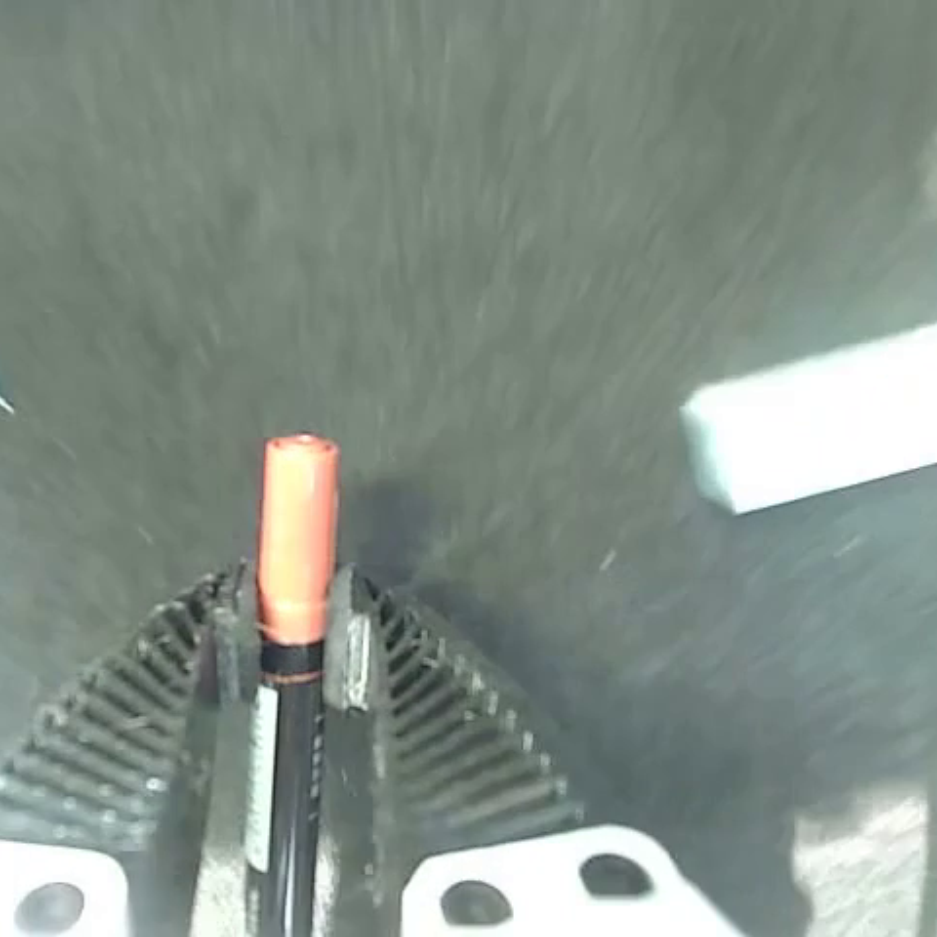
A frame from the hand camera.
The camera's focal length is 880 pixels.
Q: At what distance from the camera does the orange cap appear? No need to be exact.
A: Close to 5 in.
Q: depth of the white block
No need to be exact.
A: Around 6 in.
